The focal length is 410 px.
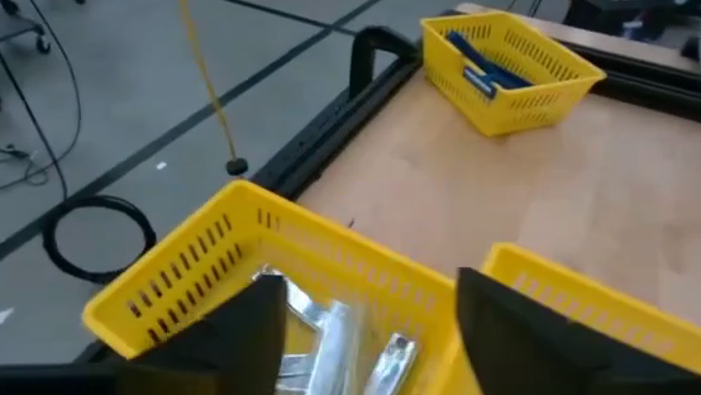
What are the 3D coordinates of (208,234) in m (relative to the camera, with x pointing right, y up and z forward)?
(-0.082, -0.022, 0.232)

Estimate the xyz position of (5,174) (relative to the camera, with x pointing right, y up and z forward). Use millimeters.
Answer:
(-1316, 90, 1492)

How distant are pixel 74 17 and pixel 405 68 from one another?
114.57 inches

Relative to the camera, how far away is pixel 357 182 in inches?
13.05

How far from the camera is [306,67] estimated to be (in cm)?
217.4

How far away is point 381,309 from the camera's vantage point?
0.234 meters

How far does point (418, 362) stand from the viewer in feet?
0.728

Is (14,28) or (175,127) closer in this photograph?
(175,127)

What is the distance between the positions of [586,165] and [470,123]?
0.352 ft

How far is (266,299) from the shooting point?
0.082 meters

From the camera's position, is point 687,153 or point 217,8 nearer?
point 687,153

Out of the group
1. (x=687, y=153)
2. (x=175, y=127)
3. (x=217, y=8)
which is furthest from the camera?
(x=217, y=8)

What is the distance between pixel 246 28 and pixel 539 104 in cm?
246.1

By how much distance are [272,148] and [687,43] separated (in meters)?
1.357

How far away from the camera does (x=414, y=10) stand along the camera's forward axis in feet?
9.181

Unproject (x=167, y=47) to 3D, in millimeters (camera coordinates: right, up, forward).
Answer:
(-1031, 844, 2278)

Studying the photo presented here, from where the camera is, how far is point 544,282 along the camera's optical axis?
21.3 cm

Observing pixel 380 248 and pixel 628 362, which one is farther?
pixel 380 248

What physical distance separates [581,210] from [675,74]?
259 mm

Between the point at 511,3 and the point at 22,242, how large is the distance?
9.898 ft

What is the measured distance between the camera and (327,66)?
218.3 cm

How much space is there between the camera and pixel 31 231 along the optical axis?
1303mm

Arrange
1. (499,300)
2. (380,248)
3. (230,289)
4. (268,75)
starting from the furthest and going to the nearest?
(268,75) > (230,289) > (380,248) > (499,300)
